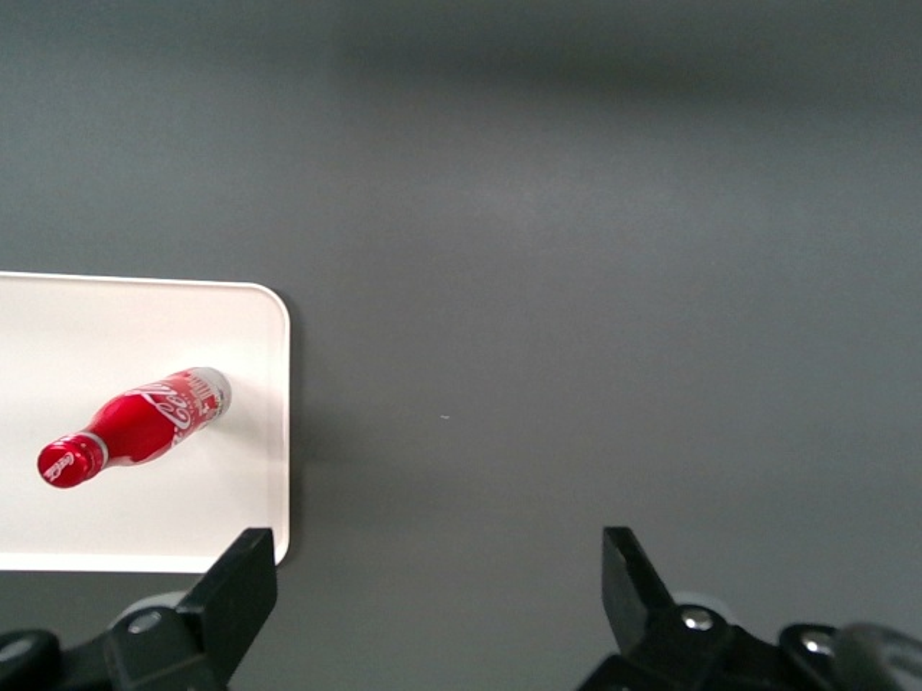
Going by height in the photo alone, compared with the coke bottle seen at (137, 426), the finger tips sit lower.
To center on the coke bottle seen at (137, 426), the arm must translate left.
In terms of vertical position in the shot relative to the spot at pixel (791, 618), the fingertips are further up.
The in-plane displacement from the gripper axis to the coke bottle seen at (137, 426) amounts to 21 cm left and 3 cm down.
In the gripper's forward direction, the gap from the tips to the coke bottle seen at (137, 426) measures 21 cm.
